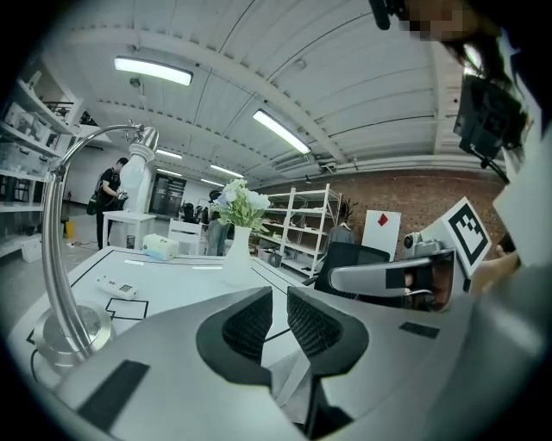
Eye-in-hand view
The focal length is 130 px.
Looking at this photo, what's the depth of the surface at x=330, y=158?
A) 1.50 m
B) 0.47 m
C) 0.84 m
D) 2.70 m
-> D) 2.70 m
Based on this photo, what's the distance between the surface at x=213, y=247 and the surface at x=345, y=258?
A) 1.99 m
B) 0.95 m
-> A) 1.99 m
Which of these is closer to the viewer: the surface at x=345, y=258 or the surface at x=322, y=137?
A) the surface at x=345, y=258
B) the surface at x=322, y=137
-> A) the surface at x=345, y=258
